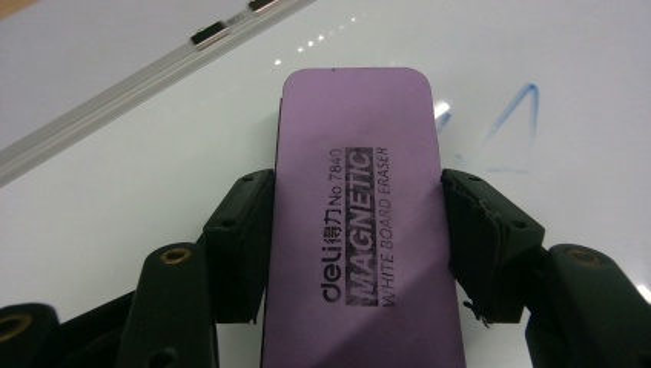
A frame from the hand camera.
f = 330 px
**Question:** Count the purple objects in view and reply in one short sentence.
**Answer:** There is one purple object.

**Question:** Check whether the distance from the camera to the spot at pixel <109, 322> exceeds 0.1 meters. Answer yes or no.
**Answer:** no

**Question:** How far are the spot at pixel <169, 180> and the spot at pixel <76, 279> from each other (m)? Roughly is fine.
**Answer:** 0.05 meters

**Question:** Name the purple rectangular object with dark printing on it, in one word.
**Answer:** Eraser

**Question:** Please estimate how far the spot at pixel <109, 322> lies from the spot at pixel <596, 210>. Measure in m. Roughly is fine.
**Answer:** 0.15 meters

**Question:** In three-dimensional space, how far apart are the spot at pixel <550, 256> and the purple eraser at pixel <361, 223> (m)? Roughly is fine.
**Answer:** 0.04 meters

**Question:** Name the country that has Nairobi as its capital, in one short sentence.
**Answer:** Nairobi is the capital of Kenya.

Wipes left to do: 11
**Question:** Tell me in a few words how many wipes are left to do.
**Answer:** 11 wipes

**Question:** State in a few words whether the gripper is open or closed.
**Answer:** Closed on an object

